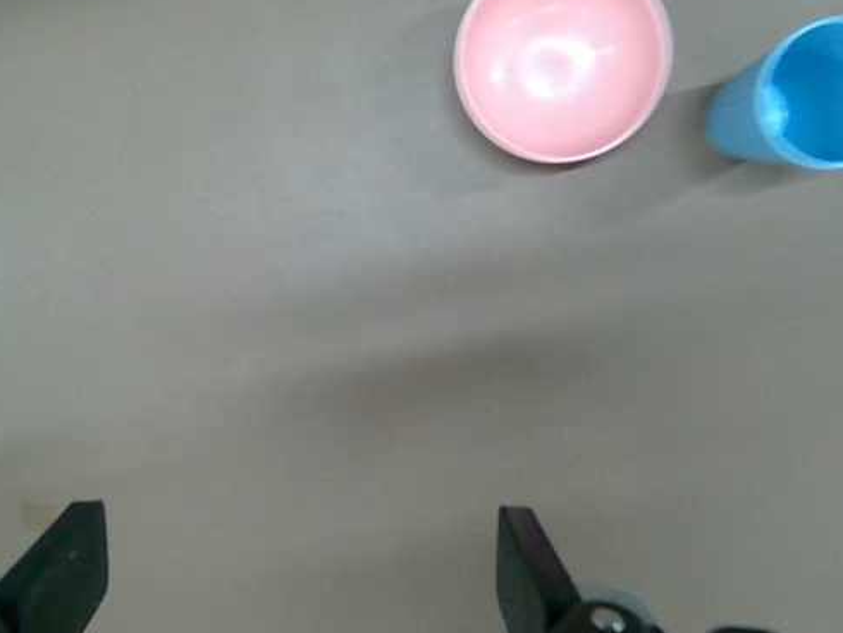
Query: Give a pixel on the blue cup, and its distance along the optical axis in inches. If it isn't there, say "not visible".
Result: column 812, row 93, 17.0 inches
Query: Where in the image can you see a pink bowl? If it isn't there, say "not visible".
Result: column 563, row 54
